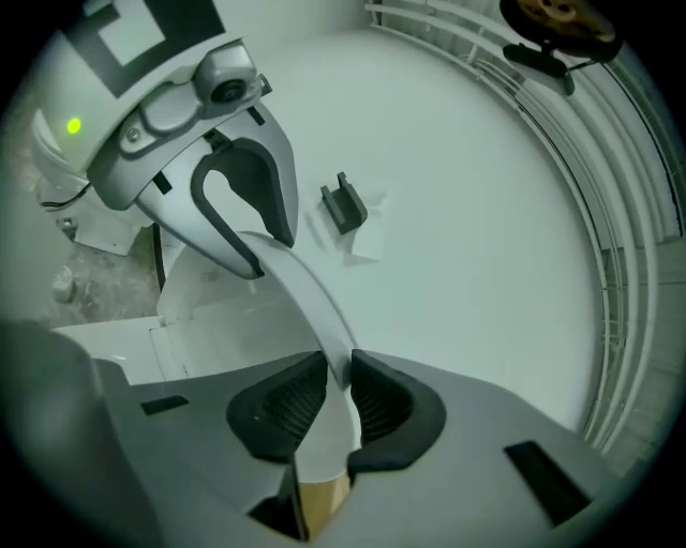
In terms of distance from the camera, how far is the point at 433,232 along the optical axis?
0.526 metres

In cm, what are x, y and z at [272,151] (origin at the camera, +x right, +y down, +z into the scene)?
(-4.5, -8.0, 8.9)

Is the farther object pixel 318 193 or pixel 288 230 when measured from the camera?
pixel 318 193

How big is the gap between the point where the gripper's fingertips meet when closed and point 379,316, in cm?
44.8

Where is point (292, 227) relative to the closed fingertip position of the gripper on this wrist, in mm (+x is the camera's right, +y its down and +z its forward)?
(-33, -89, 22)

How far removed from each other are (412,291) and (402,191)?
0.368 m

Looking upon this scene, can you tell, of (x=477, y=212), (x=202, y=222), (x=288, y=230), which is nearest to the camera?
(x=202, y=222)

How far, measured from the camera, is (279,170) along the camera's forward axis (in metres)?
0.100

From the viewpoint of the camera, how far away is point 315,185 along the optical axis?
1.890 feet

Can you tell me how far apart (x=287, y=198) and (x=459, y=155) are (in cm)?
84.0

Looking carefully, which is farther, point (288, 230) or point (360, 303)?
point (360, 303)

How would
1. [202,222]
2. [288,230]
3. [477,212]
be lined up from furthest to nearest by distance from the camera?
[477,212]
[288,230]
[202,222]

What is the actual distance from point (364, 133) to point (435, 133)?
1.101 ft

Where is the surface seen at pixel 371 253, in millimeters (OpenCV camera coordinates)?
(101, -60, 526)

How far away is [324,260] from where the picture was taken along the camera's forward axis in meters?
0.551

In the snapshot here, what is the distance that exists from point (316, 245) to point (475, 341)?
2.279ft

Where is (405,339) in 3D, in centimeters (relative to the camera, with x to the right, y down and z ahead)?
(22.1, 23.4, 50.8)

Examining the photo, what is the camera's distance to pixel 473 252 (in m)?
0.507

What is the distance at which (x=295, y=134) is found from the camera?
0.608m

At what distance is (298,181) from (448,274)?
66.2cm

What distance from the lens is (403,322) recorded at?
513mm

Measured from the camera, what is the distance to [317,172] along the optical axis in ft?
1.903

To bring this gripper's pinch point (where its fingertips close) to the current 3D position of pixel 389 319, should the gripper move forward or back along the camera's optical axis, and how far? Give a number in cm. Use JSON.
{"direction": "forward", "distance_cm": 41.1}

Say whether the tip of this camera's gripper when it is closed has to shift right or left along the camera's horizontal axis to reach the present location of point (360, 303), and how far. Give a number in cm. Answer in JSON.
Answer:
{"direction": "right", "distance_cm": 7.3}

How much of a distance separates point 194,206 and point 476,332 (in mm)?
767

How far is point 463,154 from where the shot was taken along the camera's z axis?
1.749 feet

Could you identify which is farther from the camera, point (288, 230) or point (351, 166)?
point (351, 166)
